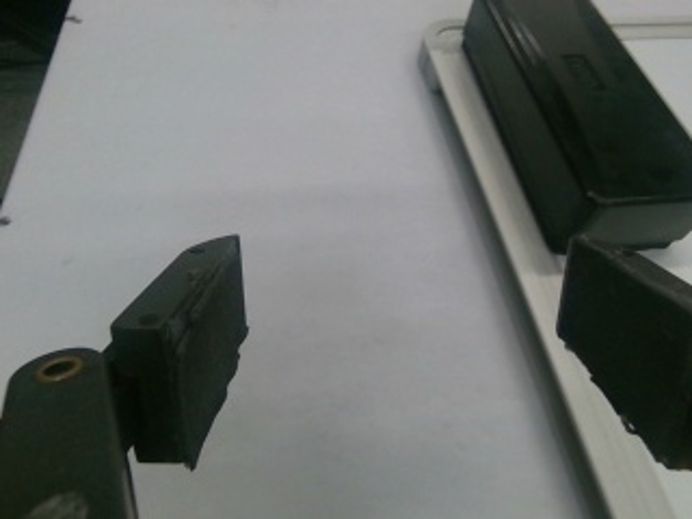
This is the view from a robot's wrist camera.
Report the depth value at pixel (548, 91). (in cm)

About 16.5 cm from the camera.

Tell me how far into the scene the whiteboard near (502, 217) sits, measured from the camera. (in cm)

It's about 16.7 cm away.

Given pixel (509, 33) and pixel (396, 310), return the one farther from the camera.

The more distant is pixel (509, 33).

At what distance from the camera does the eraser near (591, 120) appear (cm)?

Depth: 15.8 cm.

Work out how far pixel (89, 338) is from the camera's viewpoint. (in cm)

I'd estimate 14.5 cm.

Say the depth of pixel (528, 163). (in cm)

Around 17.2 cm.

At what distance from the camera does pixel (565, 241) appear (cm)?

About 15.6 cm.

